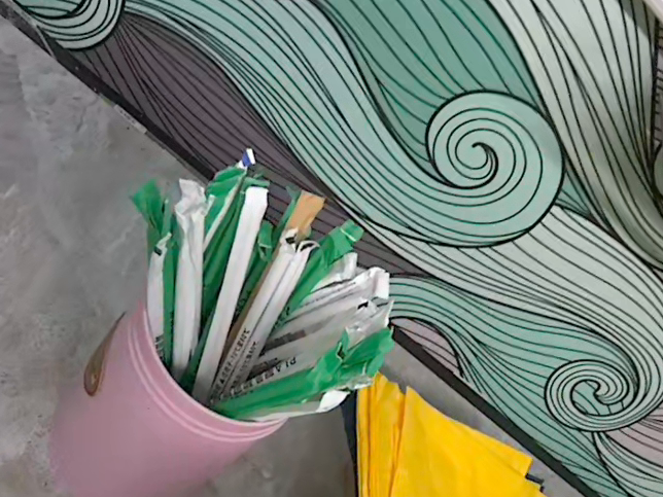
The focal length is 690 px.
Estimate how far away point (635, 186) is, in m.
0.614
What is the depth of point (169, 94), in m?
0.646
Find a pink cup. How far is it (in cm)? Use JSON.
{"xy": [141, 448], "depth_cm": 39.0}
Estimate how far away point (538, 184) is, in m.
0.632
